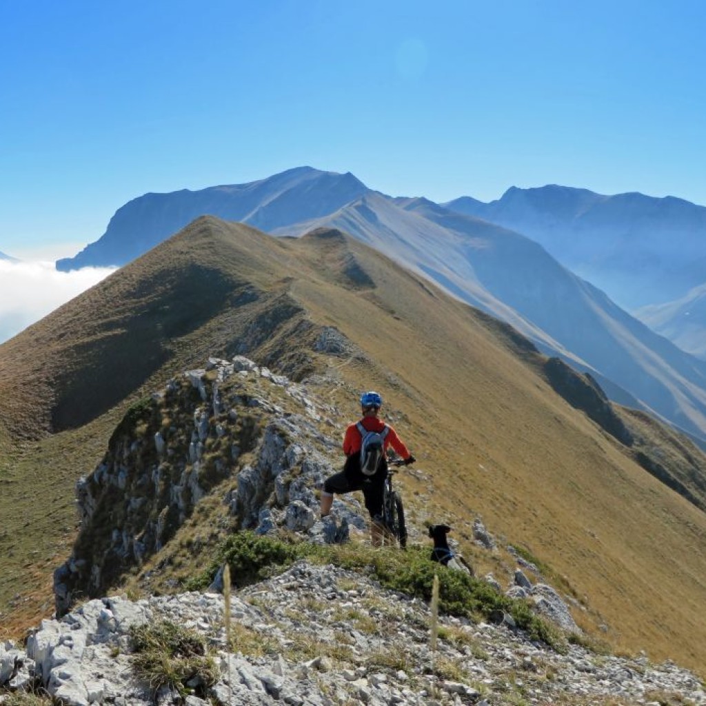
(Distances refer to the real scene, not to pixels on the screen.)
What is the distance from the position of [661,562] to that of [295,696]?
188 ft

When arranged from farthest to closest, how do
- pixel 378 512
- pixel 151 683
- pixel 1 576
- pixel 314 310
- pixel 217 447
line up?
pixel 314 310
pixel 1 576
pixel 217 447
pixel 378 512
pixel 151 683

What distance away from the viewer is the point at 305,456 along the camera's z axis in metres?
21.2

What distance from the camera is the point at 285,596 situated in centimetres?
1085

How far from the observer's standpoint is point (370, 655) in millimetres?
8547

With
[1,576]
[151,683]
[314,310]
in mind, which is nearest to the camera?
[151,683]

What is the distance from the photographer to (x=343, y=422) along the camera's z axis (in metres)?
28.6

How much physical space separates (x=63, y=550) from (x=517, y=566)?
93.3ft

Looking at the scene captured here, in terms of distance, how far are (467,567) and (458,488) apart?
1578 cm

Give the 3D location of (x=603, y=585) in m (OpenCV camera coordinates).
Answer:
(15.16, 14.04, 34.03)

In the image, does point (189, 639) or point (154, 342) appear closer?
point (189, 639)

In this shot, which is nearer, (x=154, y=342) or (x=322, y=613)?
(x=322, y=613)

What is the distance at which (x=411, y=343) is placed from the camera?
78.1m

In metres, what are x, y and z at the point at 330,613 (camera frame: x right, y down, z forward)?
(-0.40, 4.67, 10.07)

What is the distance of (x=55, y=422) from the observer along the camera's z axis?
63.9 m

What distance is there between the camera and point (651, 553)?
54.3m

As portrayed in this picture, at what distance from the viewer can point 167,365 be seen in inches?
2731

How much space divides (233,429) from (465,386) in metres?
51.1

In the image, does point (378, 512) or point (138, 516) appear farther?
point (138, 516)

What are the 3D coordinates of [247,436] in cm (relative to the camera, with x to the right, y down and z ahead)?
(-470, 371, 2514)

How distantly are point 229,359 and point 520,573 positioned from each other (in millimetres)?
46312

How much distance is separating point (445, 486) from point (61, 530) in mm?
27053

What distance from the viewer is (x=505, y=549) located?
80.0ft
